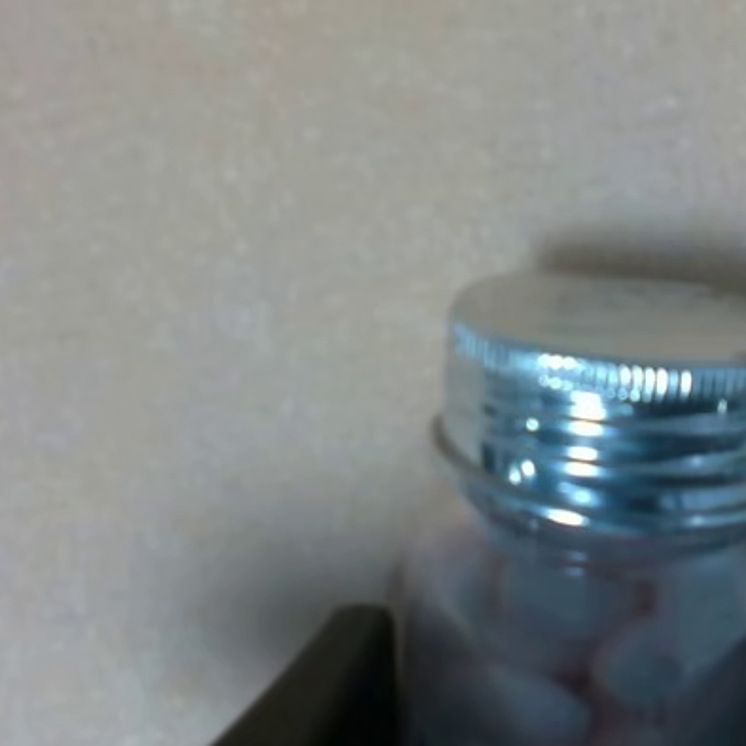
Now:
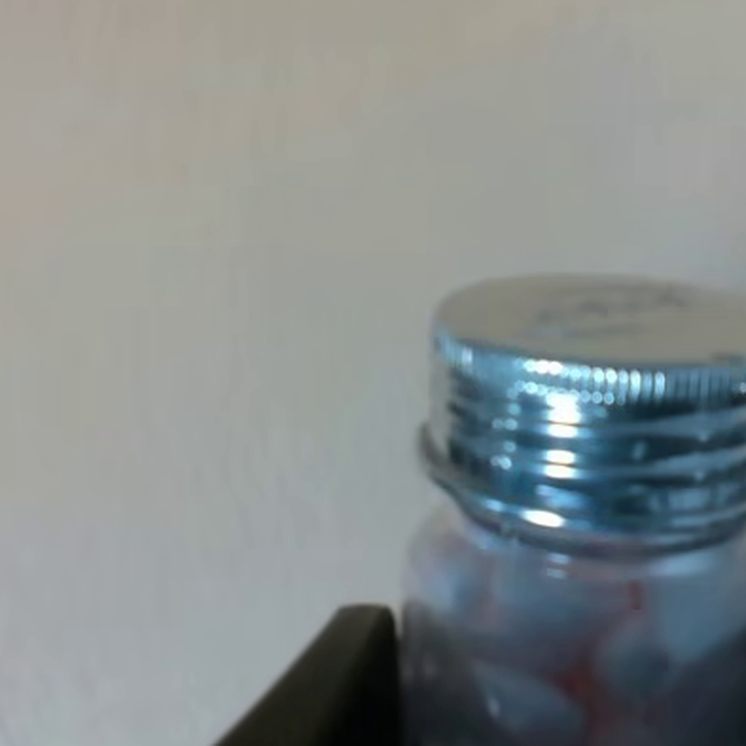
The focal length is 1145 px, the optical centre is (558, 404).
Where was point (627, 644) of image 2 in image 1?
moved
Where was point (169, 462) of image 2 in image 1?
out of view
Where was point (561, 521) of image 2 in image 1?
moved
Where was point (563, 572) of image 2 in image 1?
moved
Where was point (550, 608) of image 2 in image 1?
moved
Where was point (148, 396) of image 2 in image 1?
out of view
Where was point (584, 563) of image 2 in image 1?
moved
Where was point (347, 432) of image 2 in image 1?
out of view
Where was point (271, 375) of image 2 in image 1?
out of view
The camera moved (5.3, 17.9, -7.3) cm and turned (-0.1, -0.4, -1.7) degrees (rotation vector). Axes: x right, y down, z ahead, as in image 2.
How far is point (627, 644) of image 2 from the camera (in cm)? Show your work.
Match in image 1: it moved, so can't triangulate
Depth ~ 9.5 cm
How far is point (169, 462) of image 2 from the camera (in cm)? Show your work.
Match in image 1: out of view, so can't triangulate
Depth ~ 22.1 cm
